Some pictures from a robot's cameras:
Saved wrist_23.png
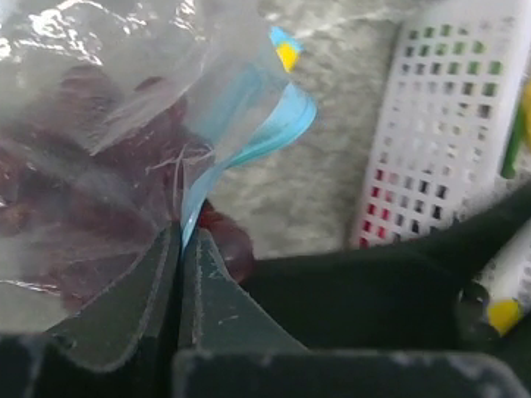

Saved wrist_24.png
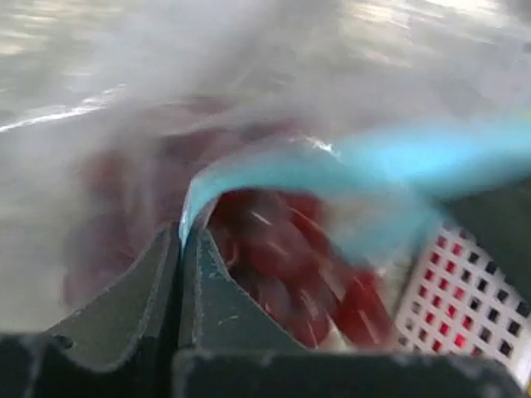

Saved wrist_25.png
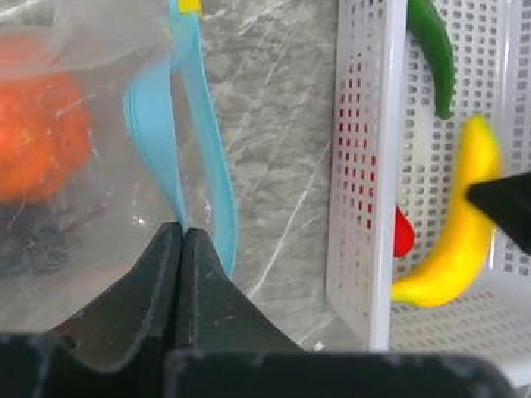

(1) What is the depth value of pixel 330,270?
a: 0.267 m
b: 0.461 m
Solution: b: 0.461 m
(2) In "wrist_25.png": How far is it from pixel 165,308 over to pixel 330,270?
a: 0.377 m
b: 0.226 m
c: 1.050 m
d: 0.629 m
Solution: a: 0.377 m
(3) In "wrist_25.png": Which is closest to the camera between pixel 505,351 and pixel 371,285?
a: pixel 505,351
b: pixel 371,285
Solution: b: pixel 371,285
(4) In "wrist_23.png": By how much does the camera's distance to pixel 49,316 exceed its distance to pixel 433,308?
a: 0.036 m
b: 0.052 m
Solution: b: 0.052 m
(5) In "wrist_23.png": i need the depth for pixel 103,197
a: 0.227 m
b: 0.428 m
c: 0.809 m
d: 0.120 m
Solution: a: 0.227 m
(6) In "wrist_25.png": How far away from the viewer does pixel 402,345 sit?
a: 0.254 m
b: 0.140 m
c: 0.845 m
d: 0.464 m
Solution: d: 0.464 m
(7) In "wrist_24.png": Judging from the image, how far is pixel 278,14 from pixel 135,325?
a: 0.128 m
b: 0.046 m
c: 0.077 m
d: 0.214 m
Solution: d: 0.214 m
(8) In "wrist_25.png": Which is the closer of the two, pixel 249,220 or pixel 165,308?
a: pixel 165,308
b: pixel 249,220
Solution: a: pixel 165,308
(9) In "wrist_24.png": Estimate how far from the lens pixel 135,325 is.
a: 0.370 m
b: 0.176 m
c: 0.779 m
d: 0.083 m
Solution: d: 0.083 m
